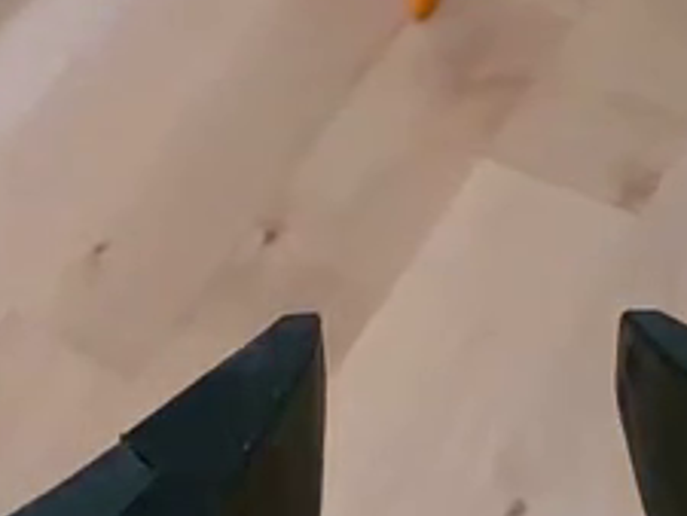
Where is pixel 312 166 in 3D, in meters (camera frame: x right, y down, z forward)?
(-0.009, -0.027, 0.285)

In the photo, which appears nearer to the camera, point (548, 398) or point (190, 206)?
point (548, 398)

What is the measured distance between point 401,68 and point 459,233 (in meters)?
0.06

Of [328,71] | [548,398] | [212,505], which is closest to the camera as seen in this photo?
[212,505]

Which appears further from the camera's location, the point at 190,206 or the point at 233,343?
the point at 190,206

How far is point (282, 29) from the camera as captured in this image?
31.7 cm

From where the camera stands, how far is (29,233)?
0.30 m

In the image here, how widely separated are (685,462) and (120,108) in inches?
10.12

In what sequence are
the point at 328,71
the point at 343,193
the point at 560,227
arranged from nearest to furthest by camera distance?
the point at 560,227, the point at 343,193, the point at 328,71

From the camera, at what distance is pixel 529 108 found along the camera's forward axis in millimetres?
279

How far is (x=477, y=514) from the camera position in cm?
22.3

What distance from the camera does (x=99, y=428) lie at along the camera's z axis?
256 mm

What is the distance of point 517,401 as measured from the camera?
235mm

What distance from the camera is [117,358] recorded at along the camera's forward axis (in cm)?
26.6

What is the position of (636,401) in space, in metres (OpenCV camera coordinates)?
(0.029, 0.014, 0.100)

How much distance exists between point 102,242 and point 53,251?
0.01 m

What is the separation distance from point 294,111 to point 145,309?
0.245ft

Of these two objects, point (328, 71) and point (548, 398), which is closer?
point (548, 398)

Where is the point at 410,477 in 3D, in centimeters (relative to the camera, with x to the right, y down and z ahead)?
(1.6, 5.0, 23.1)

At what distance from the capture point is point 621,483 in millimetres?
219

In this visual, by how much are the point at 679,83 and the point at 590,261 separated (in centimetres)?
6.3

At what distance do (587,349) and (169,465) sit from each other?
0.591 feet

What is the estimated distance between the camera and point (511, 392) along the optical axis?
236 millimetres
